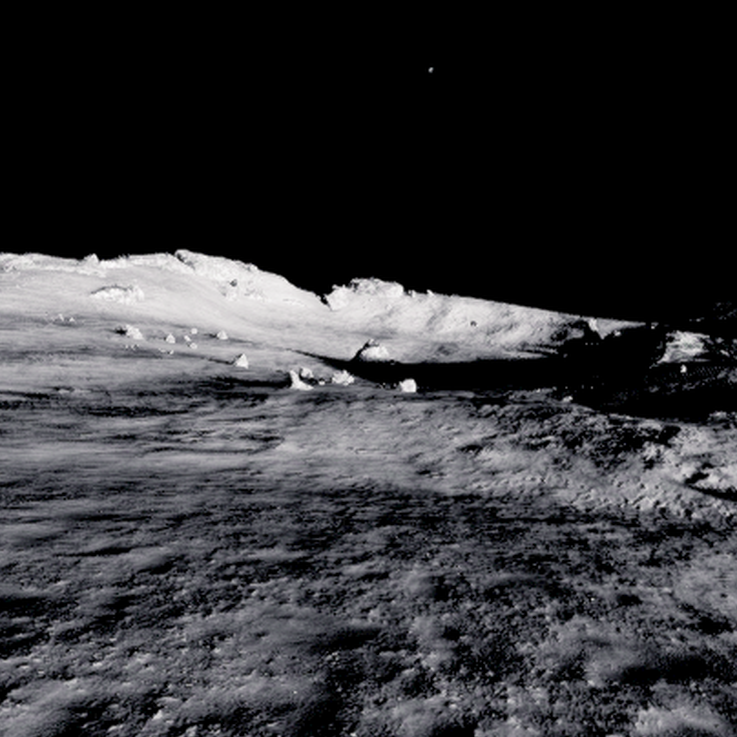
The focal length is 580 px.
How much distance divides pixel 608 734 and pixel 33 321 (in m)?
74.9

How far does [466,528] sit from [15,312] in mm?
76039

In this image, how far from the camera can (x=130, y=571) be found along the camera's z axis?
7599 millimetres

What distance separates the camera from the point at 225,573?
8098 mm

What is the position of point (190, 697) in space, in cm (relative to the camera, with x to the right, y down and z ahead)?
(-162, 301, 481)

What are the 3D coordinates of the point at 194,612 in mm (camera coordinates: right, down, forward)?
(-2149, 3014, 6646)

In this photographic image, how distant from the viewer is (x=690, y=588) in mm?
10926

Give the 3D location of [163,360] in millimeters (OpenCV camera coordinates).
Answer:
(-17301, -470, 47415)

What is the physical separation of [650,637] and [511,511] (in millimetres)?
7827

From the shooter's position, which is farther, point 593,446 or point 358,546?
point 593,446

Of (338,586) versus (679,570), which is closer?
(338,586)

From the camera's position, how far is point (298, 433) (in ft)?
78.3

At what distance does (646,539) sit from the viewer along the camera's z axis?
14.7 m

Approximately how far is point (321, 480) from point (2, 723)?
12.9m

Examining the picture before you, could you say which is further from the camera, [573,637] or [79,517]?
[79,517]

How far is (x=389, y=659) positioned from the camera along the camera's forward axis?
622cm

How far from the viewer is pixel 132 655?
5364 millimetres

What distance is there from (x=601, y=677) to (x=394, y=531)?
575cm

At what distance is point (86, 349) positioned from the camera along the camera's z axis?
4689cm

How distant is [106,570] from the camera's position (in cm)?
753

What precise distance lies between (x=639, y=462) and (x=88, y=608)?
21.6 m

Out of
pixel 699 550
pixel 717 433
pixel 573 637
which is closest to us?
pixel 573 637

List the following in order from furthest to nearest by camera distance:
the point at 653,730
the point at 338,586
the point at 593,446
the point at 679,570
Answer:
the point at 593,446 → the point at 679,570 → the point at 338,586 → the point at 653,730
